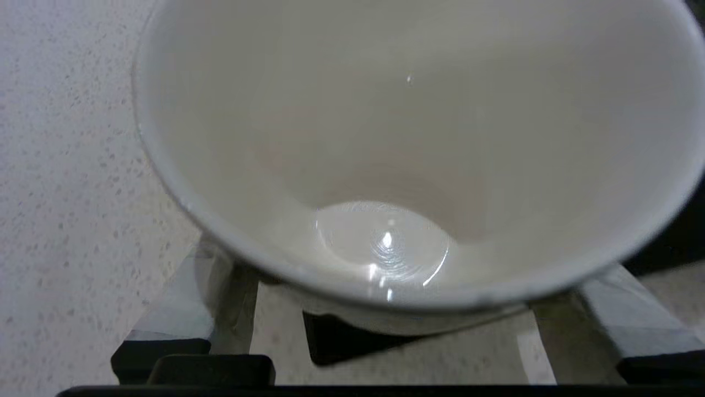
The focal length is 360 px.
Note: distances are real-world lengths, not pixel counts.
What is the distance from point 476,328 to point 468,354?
0.010 metres

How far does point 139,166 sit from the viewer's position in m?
0.206

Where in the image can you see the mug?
(418,138)

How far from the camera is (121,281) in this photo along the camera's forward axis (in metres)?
0.182

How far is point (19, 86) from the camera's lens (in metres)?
0.243

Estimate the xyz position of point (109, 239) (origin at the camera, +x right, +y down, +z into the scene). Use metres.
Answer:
(-0.131, 0.018, 0.192)

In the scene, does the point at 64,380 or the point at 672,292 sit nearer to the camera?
the point at 672,292

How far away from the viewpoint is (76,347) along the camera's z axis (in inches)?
6.80

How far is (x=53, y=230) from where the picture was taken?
0.199m

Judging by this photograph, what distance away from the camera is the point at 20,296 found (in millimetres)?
187

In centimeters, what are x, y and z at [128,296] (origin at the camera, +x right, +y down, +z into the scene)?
(-11.2, 4.6, 17.8)

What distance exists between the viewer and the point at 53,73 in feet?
0.798

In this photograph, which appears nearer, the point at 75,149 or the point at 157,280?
the point at 157,280

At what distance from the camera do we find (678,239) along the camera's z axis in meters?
0.141

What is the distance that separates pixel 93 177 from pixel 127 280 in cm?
7.1

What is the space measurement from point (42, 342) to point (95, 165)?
9.8cm
